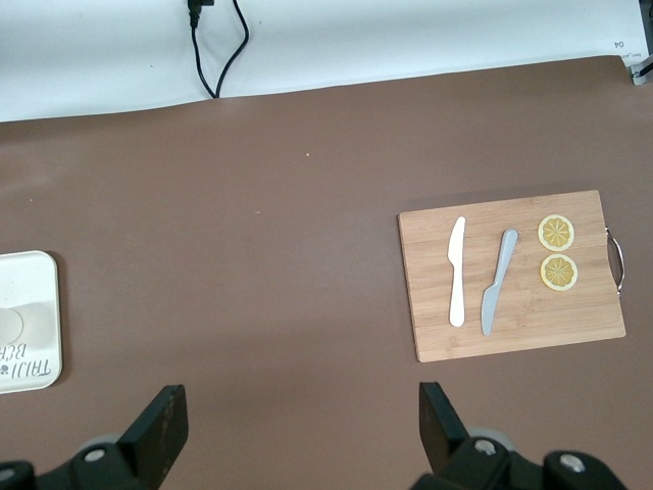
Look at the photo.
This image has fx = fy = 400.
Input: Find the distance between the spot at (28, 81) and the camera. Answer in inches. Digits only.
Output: 27.1
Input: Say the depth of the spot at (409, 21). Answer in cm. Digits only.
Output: 69.5
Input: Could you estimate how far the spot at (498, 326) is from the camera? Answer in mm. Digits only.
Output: 615
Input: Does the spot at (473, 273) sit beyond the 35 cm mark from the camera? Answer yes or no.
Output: Yes
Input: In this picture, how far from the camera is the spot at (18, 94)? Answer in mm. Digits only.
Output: 685
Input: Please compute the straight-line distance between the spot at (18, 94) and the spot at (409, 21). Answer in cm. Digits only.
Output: 69.9
